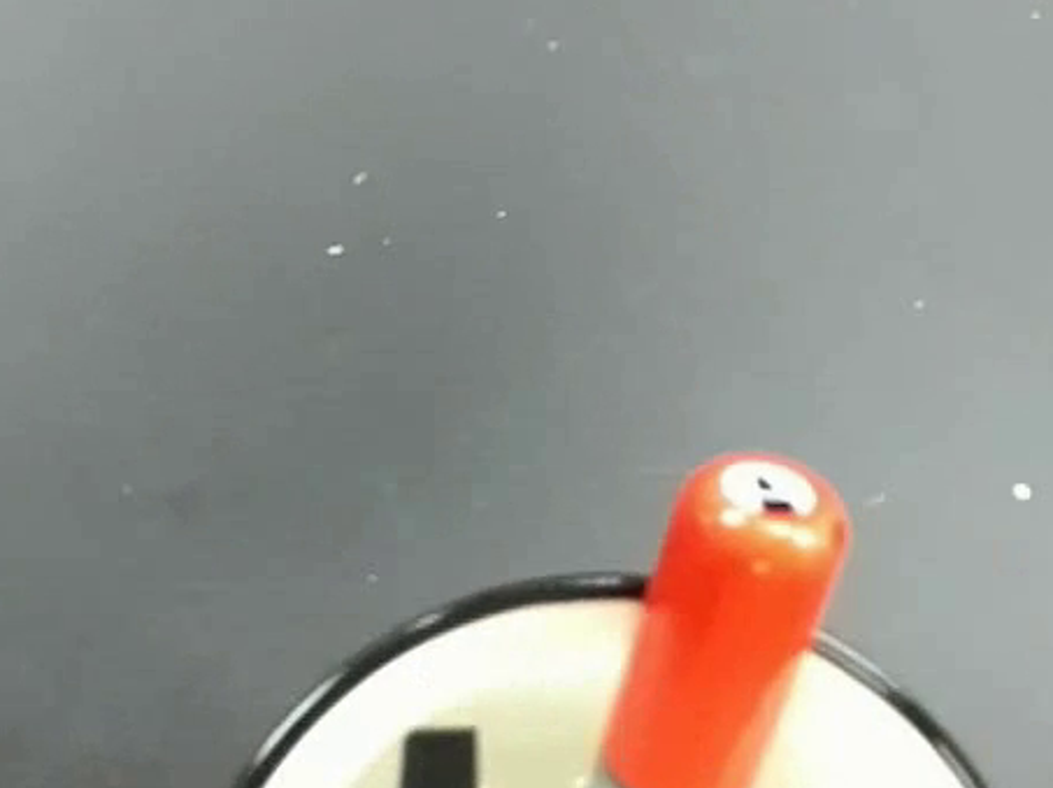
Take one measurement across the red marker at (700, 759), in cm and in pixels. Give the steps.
Physical size ≈ 1.7 cm
Opposite edges: (605, 726), (754, 779)
Size in the image = sqrt((754 - 605)^2 + (779 - 726)^2) = 158 px
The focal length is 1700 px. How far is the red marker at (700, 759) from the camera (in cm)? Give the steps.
Distance from the camera = focal length * physical size / size in the image = 1700 * 1.7 / 158 = 18.3 cm
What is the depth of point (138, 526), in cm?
27.0
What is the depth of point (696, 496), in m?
0.171
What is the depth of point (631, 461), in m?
0.280
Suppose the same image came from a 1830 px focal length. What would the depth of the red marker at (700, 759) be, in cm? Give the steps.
Distance from the camera = focal length * physical size / size in the image = 1830 * 1.7 / 158 = 19.7 cm
